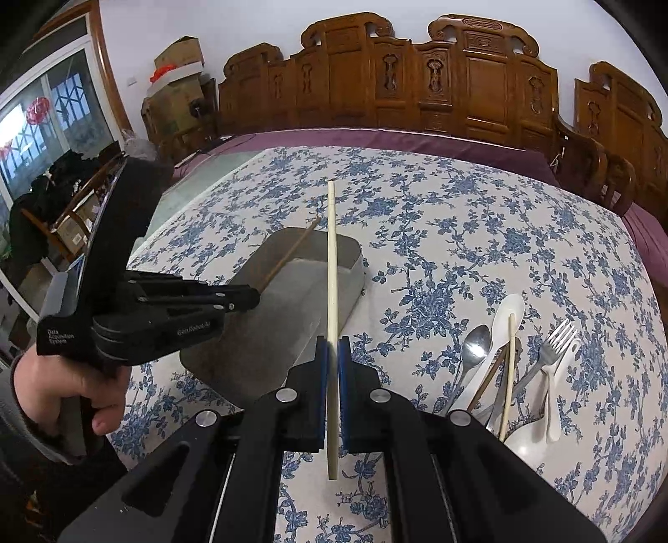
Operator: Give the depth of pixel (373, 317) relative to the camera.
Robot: 27.4 centimeters
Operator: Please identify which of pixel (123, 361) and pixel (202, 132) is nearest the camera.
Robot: Pixel (123, 361)
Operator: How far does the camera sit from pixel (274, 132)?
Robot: 136.0 centimeters
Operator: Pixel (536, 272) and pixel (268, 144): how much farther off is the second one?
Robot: 90.9 centimeters
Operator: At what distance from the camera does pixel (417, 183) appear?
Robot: 45.2 centimeters
